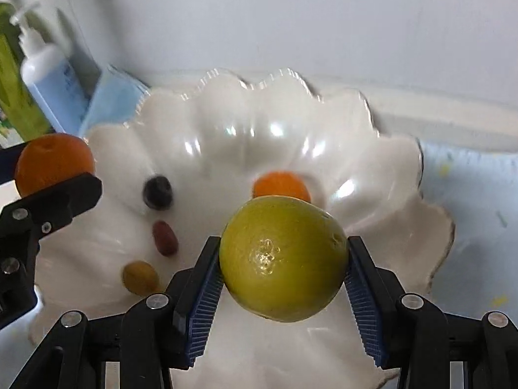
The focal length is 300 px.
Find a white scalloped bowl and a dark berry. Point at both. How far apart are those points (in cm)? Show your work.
White scalloped bowl: at (267, 383), depth: about 14.7 cm
Dark berry: at (157, 192), depth: about 23.6 cm
Gap across the image: about 14.4 cm
Depth gap = 23.6 - 14.7 = 8.9 cm
Distance = sqrt(gap across the image^2 + depth gap^2) = sqrt(14.4^2 + 8.9^2) = 16.9 cm
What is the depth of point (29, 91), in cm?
25.2
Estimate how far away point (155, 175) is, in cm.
24.2
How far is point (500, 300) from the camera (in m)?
0.169
